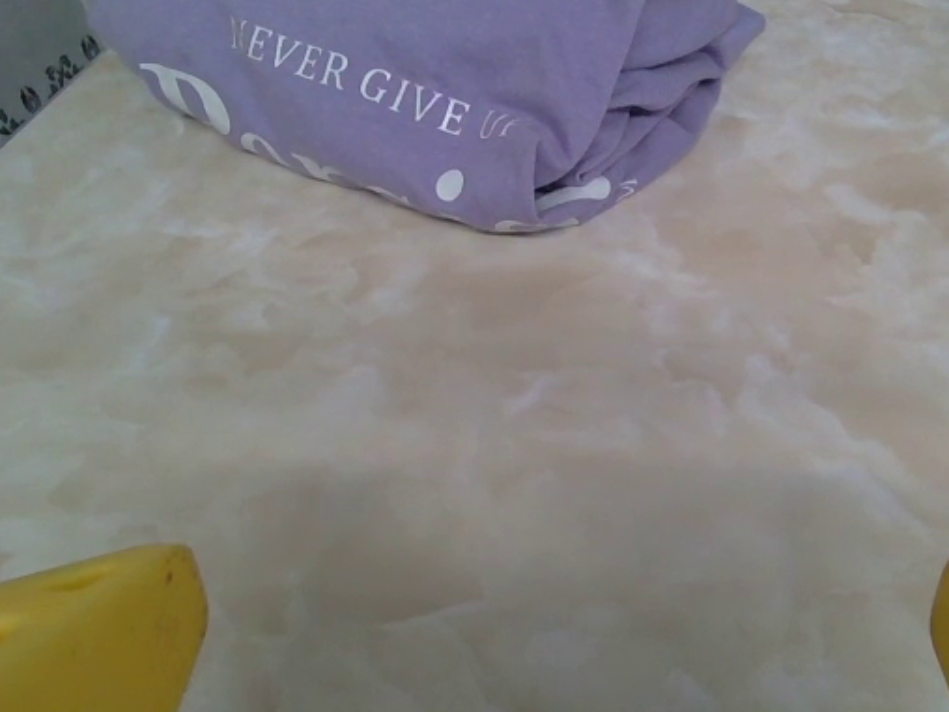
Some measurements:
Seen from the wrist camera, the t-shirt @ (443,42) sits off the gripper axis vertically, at 5 cm up.
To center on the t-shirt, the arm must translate left.
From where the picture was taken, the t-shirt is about 23 cm away.
